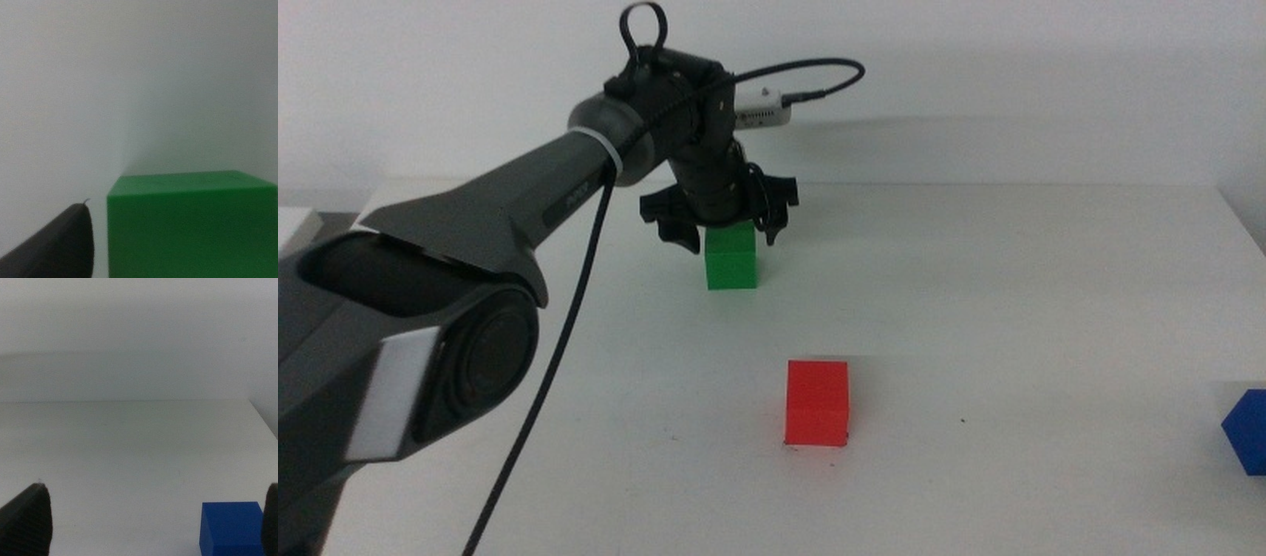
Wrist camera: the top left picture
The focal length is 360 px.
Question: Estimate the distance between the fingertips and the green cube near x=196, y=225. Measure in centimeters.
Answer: Distance is 0.8 centimeters.

